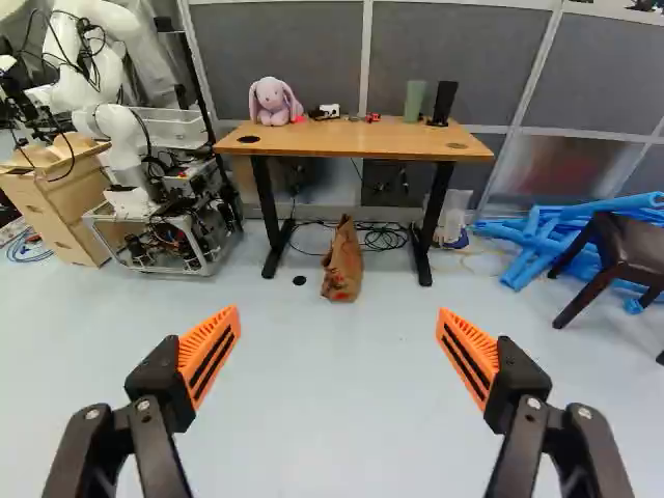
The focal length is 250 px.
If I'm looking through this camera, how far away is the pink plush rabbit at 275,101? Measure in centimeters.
111 cm
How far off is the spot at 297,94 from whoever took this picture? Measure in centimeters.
135 cm
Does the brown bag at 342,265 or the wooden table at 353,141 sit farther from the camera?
the brown bag
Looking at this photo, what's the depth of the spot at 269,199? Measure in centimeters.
128 cm
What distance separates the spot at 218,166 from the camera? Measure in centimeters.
134 cm
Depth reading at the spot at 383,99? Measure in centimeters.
135 cm
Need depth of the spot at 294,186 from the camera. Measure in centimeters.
170 cm
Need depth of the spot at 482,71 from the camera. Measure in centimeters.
125 cm
